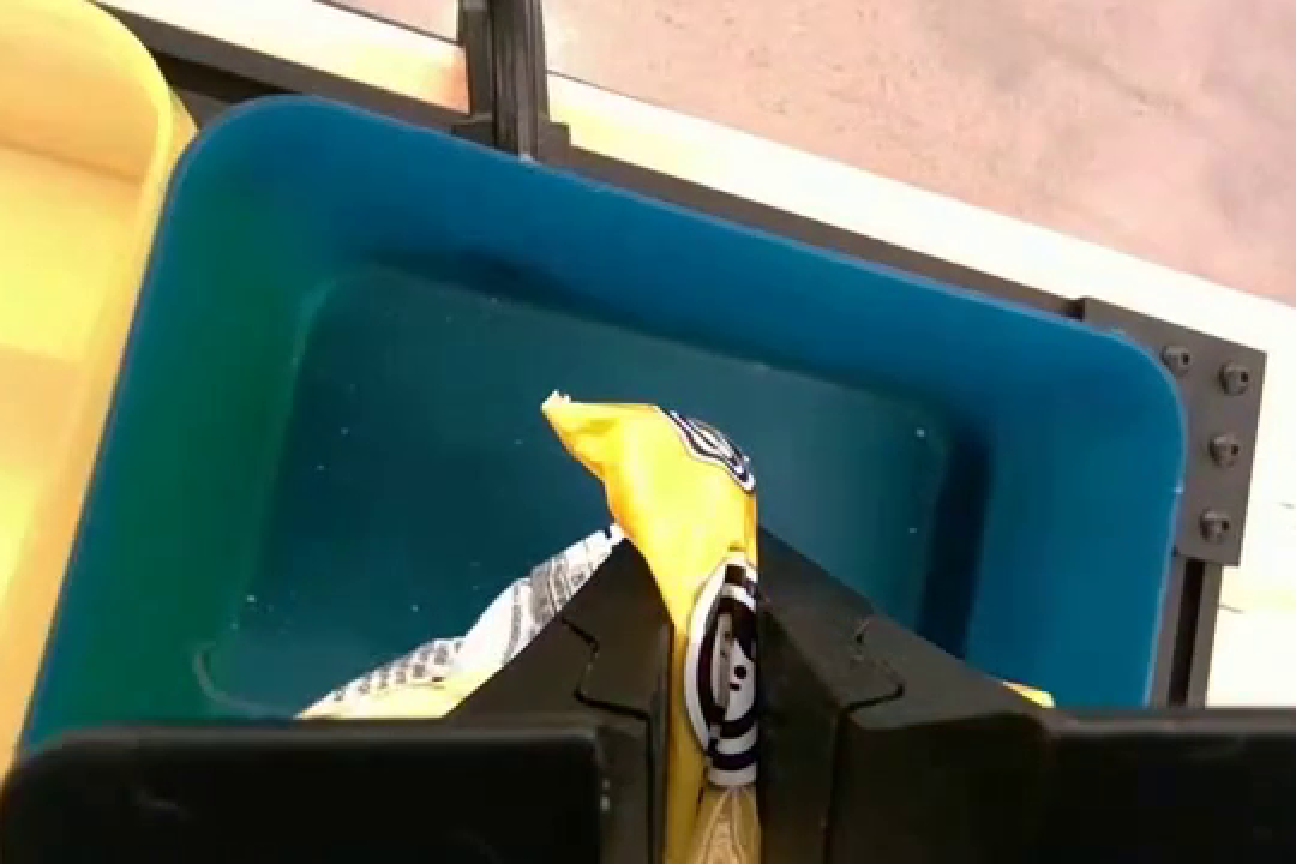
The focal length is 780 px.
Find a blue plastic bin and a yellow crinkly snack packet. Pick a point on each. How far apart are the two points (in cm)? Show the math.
Blue plastic bin: at (406, 279), depth ~ 18.4 cm
Yellow crinkly snack packet: at (668, 464), depth ~ 8.9 cm
Difference in the image plane ~ 6.9 cm
Depth difference = 18.4 - 8.9 = 9.5 cm
Straight-line distance = sqrt(difference in the image plane**2 + depth difference**2) = sqrt(6.9**2 + 9.5**2) = 11.7 cm
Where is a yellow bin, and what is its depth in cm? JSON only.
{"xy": [32, 130], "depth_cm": 15.7}
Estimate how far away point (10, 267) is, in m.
0.169
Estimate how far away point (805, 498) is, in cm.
20.3
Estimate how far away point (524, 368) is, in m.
0.190
